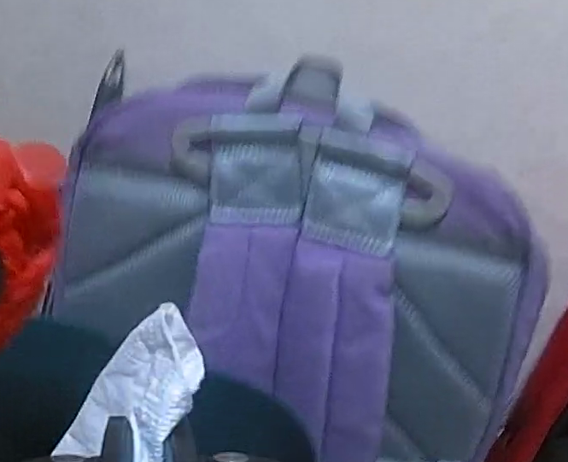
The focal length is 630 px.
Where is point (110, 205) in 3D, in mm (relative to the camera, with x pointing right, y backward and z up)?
(-102, -370, 16)

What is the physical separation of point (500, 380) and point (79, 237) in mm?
269

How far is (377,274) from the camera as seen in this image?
320 millimetres

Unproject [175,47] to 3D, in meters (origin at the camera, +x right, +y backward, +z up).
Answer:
(-0.087, -0.517, 0.155)

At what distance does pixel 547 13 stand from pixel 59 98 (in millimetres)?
429

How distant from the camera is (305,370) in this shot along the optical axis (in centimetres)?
33.9

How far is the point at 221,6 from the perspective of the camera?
0.497 m

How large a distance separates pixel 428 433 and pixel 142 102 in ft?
0.838

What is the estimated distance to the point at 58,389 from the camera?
0.339 meters

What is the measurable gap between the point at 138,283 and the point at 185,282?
3.2 cm

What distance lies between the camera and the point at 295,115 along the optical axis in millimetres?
329

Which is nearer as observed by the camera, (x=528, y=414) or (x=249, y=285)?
(x=249, y=285)

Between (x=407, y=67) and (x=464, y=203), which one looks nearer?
(x=464, y=203)

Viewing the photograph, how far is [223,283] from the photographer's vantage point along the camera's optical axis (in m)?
0.340

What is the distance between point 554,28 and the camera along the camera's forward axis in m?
0.432

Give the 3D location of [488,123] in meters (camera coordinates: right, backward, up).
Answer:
(0.159, -0.469, 0.083)

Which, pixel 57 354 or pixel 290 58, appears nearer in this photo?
pixel 57 354

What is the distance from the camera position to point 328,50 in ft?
1.594

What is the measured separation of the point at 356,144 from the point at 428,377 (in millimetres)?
135

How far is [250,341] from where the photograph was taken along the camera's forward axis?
0.345 meters
